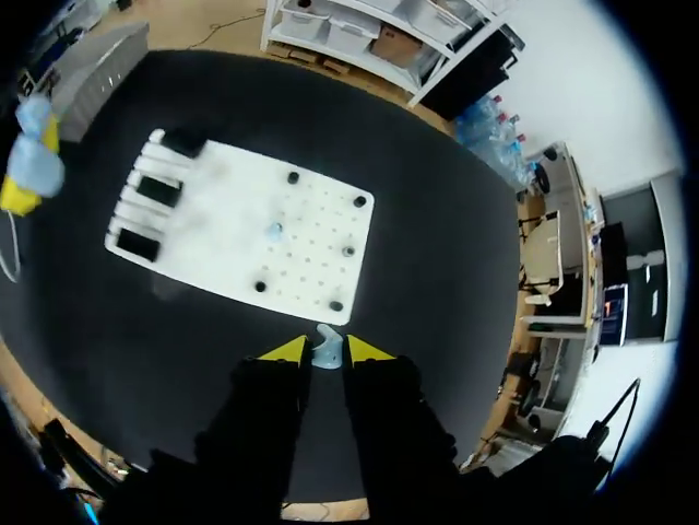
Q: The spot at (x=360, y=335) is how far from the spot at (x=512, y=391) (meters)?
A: roughly 2.494 m
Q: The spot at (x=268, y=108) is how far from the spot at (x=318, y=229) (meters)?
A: roughly 0.177 m
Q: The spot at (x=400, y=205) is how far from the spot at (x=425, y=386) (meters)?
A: roughly 0.259 m
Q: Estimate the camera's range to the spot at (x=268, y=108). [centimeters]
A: roughly 24.8 cm
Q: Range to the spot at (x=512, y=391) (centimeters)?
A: roughly 149.4 cm
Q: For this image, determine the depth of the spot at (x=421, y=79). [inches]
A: roughly 49.7 in
